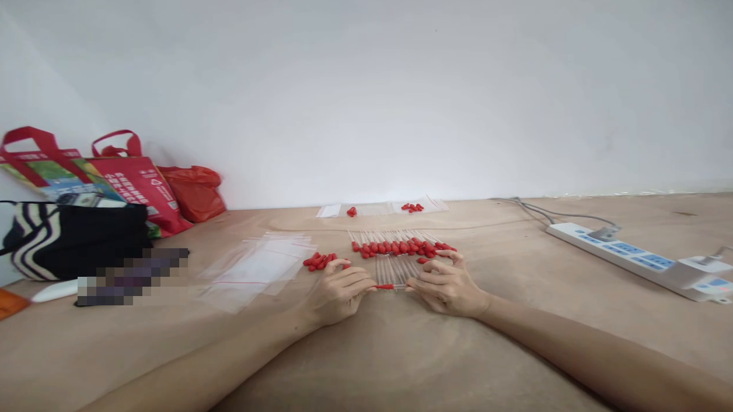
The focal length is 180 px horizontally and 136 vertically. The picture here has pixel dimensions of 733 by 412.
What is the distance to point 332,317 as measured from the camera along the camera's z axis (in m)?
0.243

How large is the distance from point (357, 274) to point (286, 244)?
0.244m

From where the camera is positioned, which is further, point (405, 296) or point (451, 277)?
point (405, 296)

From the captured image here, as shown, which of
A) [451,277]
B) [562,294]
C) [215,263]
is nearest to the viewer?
[451,277]

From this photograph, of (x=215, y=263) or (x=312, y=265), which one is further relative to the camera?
(x=215, y=263)

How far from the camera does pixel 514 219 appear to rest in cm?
51.3

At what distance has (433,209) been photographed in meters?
0.596

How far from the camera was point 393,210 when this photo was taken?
608 mm

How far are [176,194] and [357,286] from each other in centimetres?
64.3

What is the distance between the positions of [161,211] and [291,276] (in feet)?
1.533

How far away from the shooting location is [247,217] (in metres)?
0.631

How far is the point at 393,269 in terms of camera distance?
1.144 ft

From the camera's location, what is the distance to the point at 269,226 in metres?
0.552

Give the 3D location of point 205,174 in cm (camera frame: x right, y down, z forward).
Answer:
(-49.5, -13.1, 59.3)

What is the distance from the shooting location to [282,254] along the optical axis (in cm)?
41.5

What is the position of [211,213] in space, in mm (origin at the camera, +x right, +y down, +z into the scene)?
(-521, 34, 649)

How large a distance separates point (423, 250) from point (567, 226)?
1.264 feet

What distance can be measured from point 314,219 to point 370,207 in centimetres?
19.4

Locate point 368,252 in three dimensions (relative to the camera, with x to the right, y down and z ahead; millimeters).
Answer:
(5, 131, 388)

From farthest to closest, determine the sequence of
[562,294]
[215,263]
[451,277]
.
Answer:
[215,263], [562,294], [451,277]

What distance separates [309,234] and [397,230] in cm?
22.9

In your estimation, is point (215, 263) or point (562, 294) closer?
point (562, 294)

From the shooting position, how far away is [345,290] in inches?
9.66
